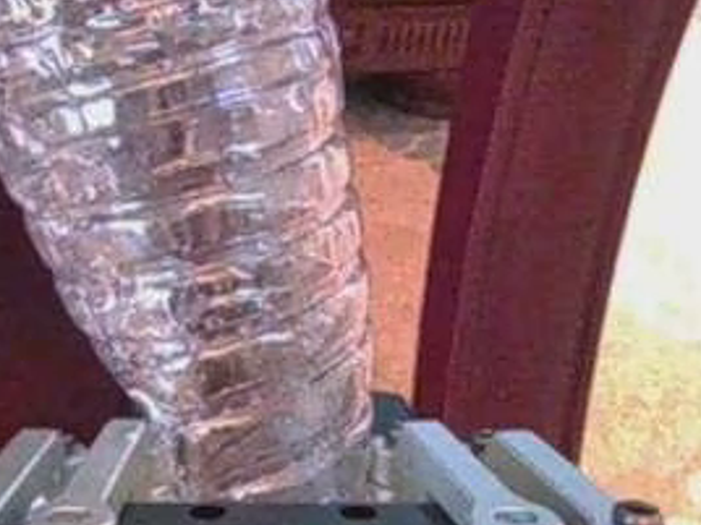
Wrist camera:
Is pixel (605, 37) less than 0.5 m away from where the picture was taken?
(A) No (B) Yes
(B) Yes
Compared with pixel (74, 395), is pixel (595, 184) closer to the camera?
(A) No (B) Yes
(B) Yes
Report the depth value at pixel (683, 299).
(A) 1.050 m (B) 0.489 m
(A) 1.050 m
How far away does pixel (375, 30) sit from the point where this was shot?
(A) 1.124 m (B) 0.547 m (C) 2.313 m (D) 4.756 m
(A) 1.124 m
When you look at this picture and think about how far things are from the camera, which would you say is nearer, pixel (19, 387) or pixel (673, 309)?
(A) pixel (673, 309) (B) pixel (19, 387)
(B) pixel (19, 387)
For the log: distance between pixel (375, 30) and pixel (74, 395)?
(A) 1.259 m (B) 2.705 m (C) 0.586 m
(C) 0.586 m
